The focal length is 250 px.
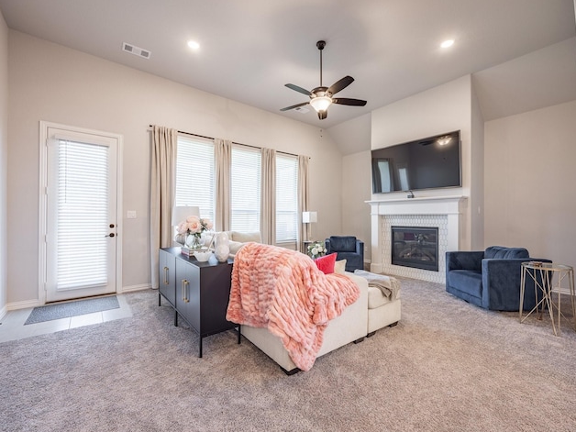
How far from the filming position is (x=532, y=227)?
14.7 feet

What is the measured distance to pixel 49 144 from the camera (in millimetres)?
3442

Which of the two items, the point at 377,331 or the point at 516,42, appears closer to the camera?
the point at 377,331

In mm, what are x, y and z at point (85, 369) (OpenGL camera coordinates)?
(-1658, -1256, -2046)

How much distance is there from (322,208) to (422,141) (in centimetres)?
283

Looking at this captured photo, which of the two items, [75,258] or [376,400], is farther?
[75,258]

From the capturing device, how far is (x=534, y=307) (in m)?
3.10

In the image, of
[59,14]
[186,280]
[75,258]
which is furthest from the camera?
[75,258]

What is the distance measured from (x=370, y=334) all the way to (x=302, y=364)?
3.45ft

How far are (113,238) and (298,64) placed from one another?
13.0 ft

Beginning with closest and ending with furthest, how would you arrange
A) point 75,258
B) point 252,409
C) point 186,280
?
point 252,409
point 186,280
point 75,258

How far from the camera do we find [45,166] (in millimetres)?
3420

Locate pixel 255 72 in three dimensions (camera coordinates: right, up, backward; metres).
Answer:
(-0.54, 2.38, -4.16)

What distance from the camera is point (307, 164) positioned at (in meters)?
6.32

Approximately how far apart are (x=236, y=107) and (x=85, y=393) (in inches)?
193

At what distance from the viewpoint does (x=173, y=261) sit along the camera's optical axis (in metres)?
2.81

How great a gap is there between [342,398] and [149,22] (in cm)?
439

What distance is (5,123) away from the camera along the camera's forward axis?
312 cm

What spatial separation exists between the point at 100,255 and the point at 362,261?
466 centimetres

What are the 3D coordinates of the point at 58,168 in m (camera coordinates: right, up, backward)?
(-3.23, 0.67, -3.51)

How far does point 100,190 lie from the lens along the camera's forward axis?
3788 mm

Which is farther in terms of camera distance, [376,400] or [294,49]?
[294,49]

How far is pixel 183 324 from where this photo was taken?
2.88m
